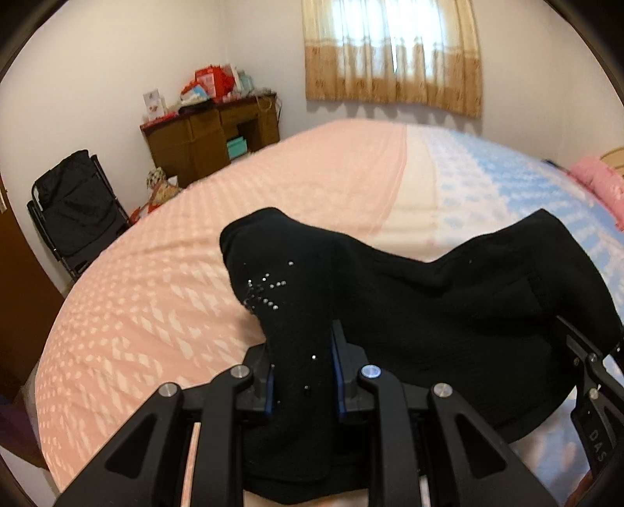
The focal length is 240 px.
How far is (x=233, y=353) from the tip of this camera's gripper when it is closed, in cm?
5.7

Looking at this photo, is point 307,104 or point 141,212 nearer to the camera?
point 141,212

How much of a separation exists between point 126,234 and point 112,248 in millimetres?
32

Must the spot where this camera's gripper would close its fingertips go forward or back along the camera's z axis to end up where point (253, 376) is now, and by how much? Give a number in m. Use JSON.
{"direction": "back", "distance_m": 0.054}

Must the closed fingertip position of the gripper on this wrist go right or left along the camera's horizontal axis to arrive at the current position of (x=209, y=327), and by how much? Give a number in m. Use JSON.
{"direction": "left", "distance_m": 0.071}

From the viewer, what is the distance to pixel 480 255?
14.5cm

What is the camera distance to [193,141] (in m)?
1.297

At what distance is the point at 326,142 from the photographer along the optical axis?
606 mm

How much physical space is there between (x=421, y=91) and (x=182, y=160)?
1.891 metres

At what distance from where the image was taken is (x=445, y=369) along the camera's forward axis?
0.394ft

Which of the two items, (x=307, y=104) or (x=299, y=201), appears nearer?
(x=299, y=201)

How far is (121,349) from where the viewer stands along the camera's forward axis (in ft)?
0.470

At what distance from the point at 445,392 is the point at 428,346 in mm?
73

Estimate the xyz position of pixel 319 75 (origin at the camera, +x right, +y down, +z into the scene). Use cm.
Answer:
(13.3, -165.0, 158.2)

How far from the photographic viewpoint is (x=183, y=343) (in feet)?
0.500

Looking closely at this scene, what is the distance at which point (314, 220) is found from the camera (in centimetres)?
27.4

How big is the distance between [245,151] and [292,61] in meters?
1.015

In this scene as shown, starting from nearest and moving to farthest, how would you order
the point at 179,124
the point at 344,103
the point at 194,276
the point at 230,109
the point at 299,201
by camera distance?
the point at 194,276 < the point at 299,201 < the point at 179,124 < the point at 230,109 < the point at 344,103

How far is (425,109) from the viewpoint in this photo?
4.849 feet

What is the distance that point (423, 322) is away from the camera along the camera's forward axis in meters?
0.140

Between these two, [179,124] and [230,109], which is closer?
[179,124]

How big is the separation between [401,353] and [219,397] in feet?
0.355

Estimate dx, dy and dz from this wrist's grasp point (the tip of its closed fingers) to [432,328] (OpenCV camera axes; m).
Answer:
(0.084, 0.006, 0.007)

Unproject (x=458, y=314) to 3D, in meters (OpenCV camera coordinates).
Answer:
(0.108, 0.034, 0.140)

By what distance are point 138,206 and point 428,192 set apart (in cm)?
202.4

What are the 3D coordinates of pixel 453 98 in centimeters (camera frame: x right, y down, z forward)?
(117.3, -132.2, 125.0)

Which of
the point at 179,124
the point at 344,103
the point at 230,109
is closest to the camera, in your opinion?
the point at 179,124
